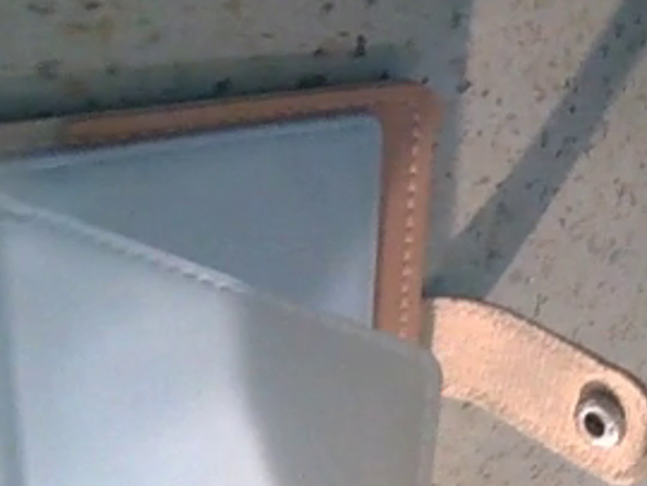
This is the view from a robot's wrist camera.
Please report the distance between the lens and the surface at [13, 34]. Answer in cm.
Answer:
11.5 cm.
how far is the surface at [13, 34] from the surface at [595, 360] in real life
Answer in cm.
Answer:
9.4 cm.
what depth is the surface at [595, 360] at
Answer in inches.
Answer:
5.7 in.
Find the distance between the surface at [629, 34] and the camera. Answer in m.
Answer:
0.184 m.
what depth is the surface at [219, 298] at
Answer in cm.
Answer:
12.0 cm.
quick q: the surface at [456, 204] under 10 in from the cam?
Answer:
Yes.
